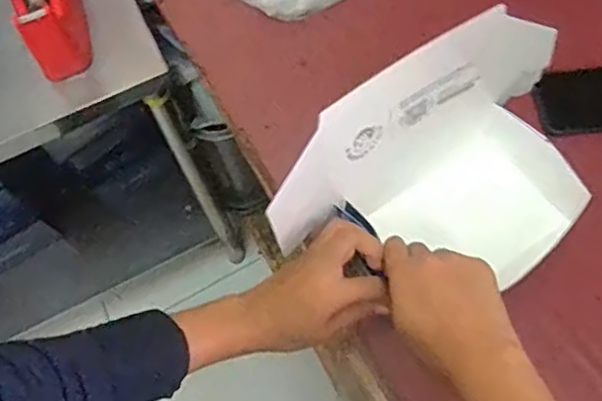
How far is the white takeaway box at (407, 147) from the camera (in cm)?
49.7
